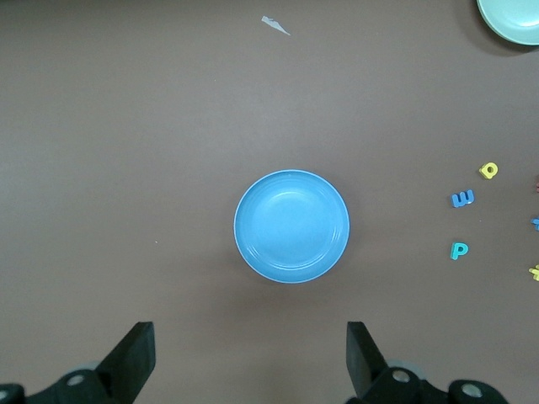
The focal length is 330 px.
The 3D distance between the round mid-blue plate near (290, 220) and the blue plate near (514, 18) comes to four hundred ninety-four millimetres.
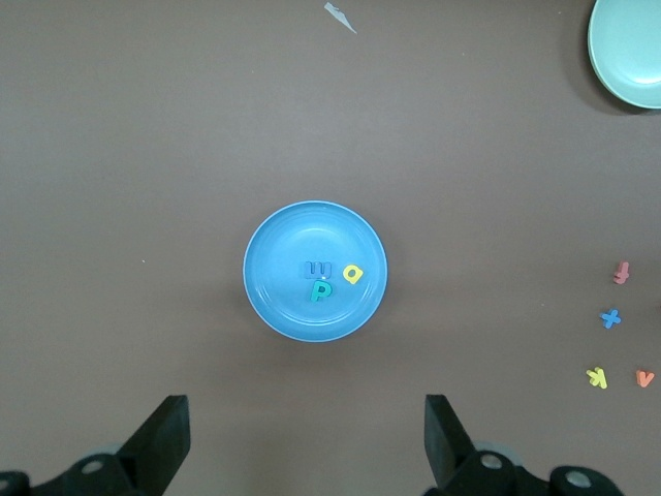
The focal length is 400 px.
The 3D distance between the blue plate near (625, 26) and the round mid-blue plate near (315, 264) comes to five hundred twenty-one millimetres.
